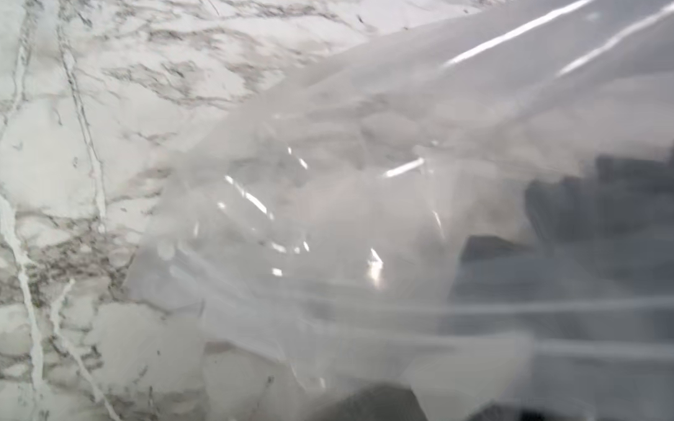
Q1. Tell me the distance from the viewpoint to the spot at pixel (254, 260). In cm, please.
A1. The camera is 21.4 centimeters from the spot at pixel (254, 260).

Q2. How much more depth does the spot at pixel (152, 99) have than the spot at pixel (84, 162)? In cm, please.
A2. The gap is 3.7 centimeters.

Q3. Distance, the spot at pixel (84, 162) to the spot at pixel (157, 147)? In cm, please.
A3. roughly 4.1 centimeters

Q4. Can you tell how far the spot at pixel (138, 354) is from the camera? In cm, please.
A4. Estimated at 17.2 centimeters.

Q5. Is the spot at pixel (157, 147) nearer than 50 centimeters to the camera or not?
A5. Yes

